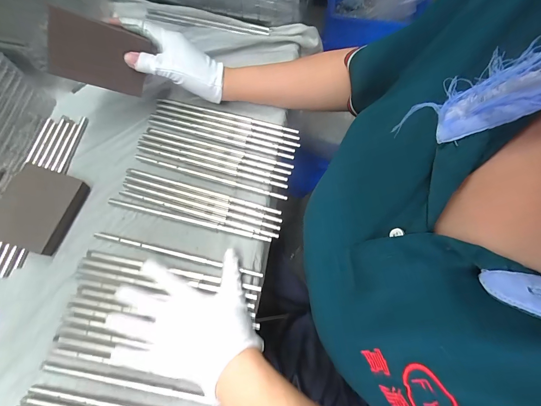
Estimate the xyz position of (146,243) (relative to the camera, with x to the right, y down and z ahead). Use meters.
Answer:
(-0.153, 0.050, 0.355)

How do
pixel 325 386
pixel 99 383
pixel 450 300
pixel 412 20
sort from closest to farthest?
pixel 450 300 → pixel 99 383 → pixel 325 386 → pixel 412 20

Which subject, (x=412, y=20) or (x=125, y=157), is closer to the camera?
(x=125, y=157)

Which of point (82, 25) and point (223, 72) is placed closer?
point (82, 25)

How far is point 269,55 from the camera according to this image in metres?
0.46

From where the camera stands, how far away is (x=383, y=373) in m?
0.20

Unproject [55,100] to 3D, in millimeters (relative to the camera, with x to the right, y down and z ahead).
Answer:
(-322, -154, 432)

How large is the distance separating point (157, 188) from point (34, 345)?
0.703 ft

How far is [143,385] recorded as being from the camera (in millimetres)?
300

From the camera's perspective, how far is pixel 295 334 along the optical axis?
48.2 cm

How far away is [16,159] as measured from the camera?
37.9 centimetres

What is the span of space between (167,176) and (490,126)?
1.121ft

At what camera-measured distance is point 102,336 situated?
1.032ft

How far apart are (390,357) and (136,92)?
387 millimetres

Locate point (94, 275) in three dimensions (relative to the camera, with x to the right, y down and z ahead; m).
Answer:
(-0.206, 0.085, 0.338)

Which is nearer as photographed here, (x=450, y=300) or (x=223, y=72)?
(x=450, y=300)

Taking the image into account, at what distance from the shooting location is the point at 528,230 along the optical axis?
5.66 inches

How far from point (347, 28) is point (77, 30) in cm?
102.3

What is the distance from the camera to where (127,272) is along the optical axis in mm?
340

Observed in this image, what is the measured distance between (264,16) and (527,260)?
1.526ft

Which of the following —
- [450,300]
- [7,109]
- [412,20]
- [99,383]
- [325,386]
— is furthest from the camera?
[412,20]

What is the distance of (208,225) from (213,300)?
90mm

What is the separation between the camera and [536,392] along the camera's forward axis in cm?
13.9
